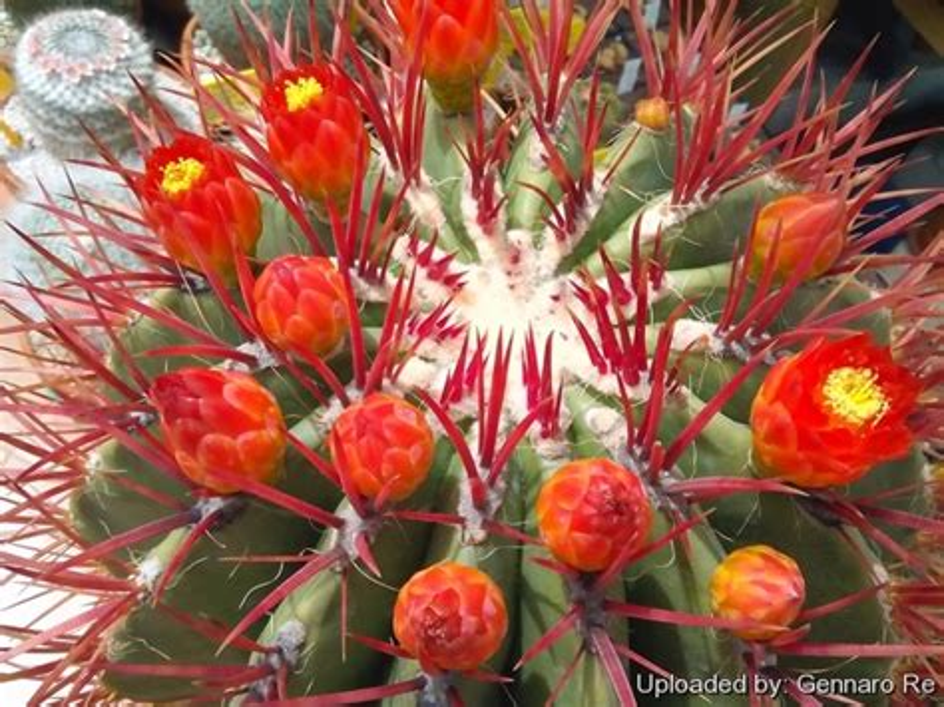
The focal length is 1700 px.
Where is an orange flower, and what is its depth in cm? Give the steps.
Pixel: (833, 413)
Opposite edges: (755, 455), (909, 373)
Apparent size = sqrt((909 - 755)^2 + (455 - 373)^2) = 174 px
Actual size ≈ 4.6 cm
Distance from the camera = focal length * actual size / apparent size = 1700 * 4.6 / 174 = 44.9 cm
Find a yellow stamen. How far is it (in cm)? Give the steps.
Pixel: (855, 395)
Opposite edges: (827, 377), (885, 413)
Apparent size = sqrt((885 - 827)^2 + (413 - 377)^2) = 68 px
Actual size ≈ 1.8 cm
Distance from the camera = focal length * actual size / apparent size = 1700 * 1.8 / 68 = 45.0 cm
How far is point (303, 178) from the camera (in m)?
0.506
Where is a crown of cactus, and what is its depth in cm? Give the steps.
Pixel: (82, 80)
Opposite edges: (64, 156), (96, 10)
Apparent size = sqrt((96 - 64)^2 + (156 - 10)^2) = 149 px
Actual size ≈ 7.9 cm
Distance from the camera = focal length * actual size / apparent size = 1700 * 7.9 / 149 = 90.1 cm
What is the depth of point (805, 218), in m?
0.501
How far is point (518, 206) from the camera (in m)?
0.540
